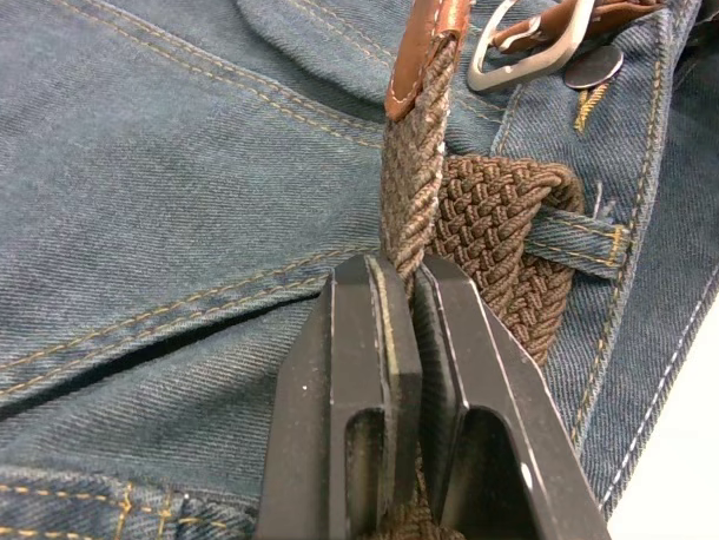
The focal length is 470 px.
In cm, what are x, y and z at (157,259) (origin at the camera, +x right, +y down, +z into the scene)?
(-4.9, -0.2, 11.1)

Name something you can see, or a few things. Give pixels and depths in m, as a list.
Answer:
- braided belt (483, 228): 0.102 m

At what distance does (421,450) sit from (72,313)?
0.081 meters

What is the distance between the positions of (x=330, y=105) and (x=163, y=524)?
12.0 centimetres

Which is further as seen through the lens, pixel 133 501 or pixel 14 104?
pixel 14 104

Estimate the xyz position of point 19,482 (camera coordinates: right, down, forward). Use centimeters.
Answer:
(-5.7, 3.6, 7.7)

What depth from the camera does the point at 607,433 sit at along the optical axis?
0.102 metres

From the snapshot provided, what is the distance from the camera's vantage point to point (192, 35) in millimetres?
158

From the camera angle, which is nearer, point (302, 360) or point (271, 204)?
point (302, 360)

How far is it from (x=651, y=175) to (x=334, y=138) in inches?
3.35

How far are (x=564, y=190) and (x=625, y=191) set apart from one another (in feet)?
0.057

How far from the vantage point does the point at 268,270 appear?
4.45 inches

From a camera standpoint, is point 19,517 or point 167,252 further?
point 167,252

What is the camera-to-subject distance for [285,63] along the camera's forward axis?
154mm

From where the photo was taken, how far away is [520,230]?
0.328ft

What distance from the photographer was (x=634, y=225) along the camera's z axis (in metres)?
0.105

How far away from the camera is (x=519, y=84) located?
0.458 feet

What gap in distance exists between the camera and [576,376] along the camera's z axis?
9.9cm
